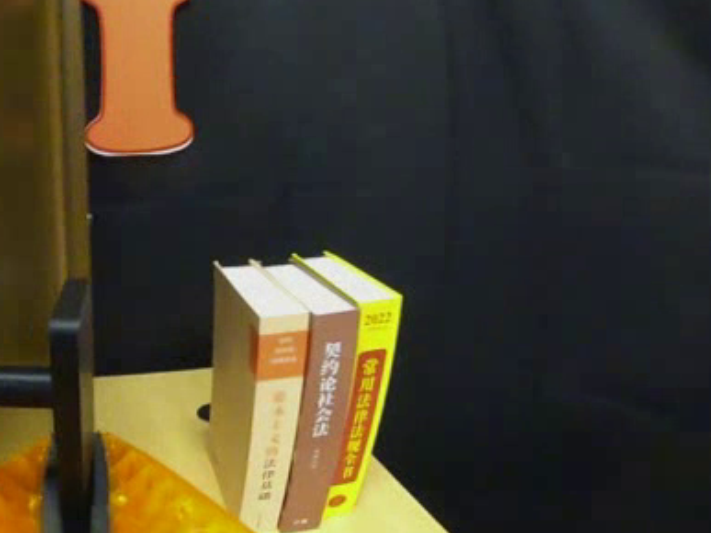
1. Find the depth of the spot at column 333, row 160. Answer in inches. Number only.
38.8
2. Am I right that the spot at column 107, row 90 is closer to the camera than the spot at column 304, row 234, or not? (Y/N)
Y.
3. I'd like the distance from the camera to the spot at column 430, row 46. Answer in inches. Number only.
40.1
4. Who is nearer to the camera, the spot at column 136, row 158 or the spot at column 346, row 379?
spot at column 346, row 379
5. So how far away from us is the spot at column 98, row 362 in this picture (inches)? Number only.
35.3
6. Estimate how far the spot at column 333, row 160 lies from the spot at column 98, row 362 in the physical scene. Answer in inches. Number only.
21.5
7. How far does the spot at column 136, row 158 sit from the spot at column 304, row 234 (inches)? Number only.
12.5
